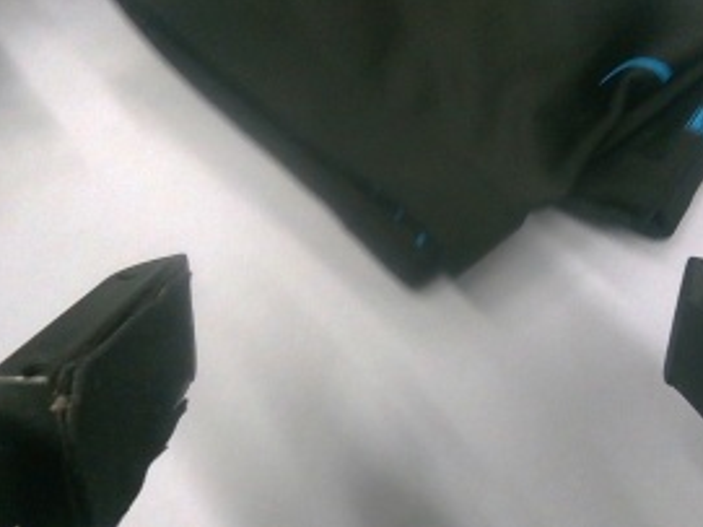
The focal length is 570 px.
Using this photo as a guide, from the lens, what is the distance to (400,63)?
0.669ft

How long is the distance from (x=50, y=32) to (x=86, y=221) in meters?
0.103

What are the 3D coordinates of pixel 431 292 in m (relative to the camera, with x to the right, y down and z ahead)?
(0.023, 0.008, 0.159)

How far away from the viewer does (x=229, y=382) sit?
0.153 m

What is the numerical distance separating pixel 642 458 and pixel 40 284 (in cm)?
17.4

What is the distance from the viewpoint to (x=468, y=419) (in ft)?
0.470

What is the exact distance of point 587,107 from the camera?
18.3 cm

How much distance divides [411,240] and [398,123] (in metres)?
0.045

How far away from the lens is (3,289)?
173mm

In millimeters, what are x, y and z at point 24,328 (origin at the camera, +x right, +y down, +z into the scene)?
(-94, 19, 166)

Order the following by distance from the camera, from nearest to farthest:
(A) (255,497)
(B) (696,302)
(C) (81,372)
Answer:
(C) (81,372), (B) (696,302), (A) (255,497)

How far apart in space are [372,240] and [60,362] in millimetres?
116

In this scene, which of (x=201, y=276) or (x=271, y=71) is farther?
(x=271, y=71)

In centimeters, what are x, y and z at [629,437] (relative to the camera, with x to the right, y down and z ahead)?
(6.8, 4.3, 13.6)

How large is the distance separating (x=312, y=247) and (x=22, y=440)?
116 millimetres

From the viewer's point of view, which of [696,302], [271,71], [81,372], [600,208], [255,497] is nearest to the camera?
[81,372]

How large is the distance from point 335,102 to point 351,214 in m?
0.045

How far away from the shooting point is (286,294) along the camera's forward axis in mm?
166

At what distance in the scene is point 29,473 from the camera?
0.063 m

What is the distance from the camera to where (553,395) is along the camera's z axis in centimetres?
14.4

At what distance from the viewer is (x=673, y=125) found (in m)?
0.177

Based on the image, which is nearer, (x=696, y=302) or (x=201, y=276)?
(x=696, y=302)
